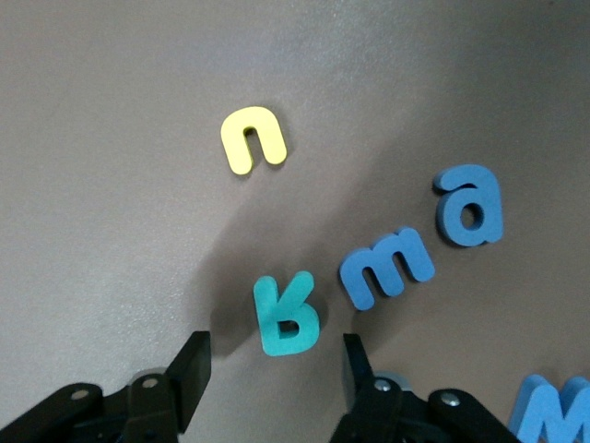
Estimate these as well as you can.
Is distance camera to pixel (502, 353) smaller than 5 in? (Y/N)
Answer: N
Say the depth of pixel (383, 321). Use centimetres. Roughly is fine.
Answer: about 16 cm
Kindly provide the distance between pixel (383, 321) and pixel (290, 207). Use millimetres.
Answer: about 65 mm
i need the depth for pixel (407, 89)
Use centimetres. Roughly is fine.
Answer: about 14 cm
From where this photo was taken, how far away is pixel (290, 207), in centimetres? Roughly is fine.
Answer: about 15 cm
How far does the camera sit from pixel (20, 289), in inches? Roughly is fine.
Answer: about 6 in
